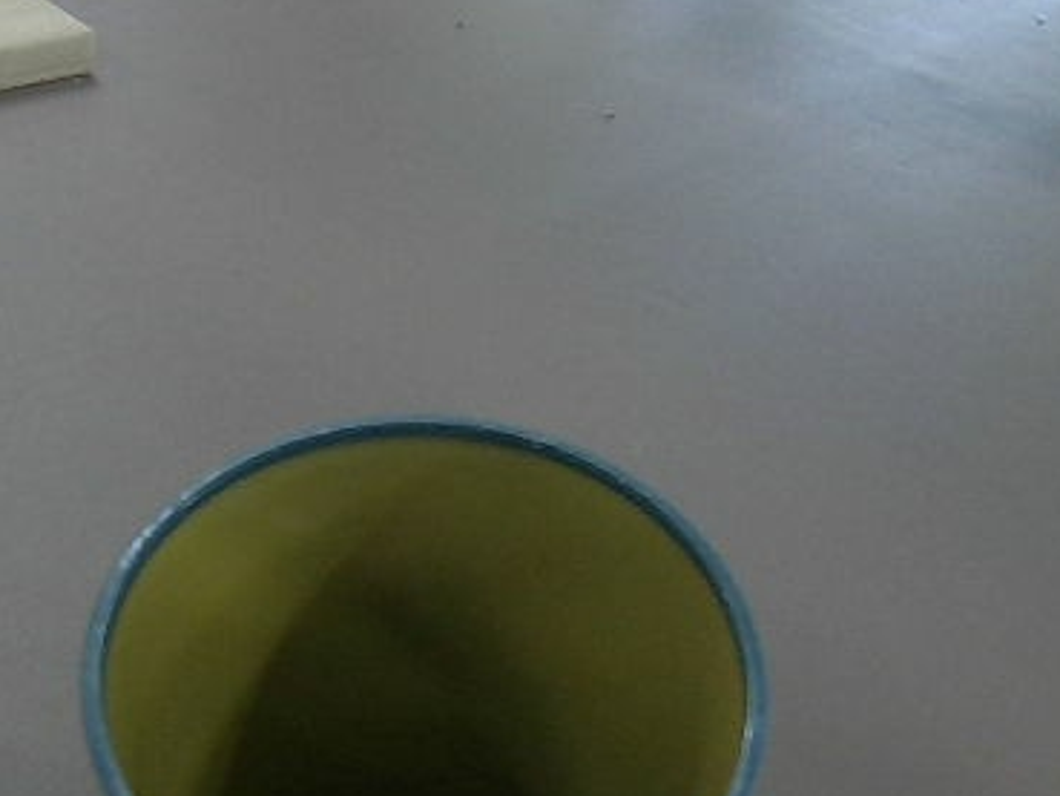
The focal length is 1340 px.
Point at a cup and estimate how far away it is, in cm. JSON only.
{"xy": [423, 682], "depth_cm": 21.5}
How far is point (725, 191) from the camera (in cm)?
54.4
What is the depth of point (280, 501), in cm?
18.4
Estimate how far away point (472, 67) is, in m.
0.591
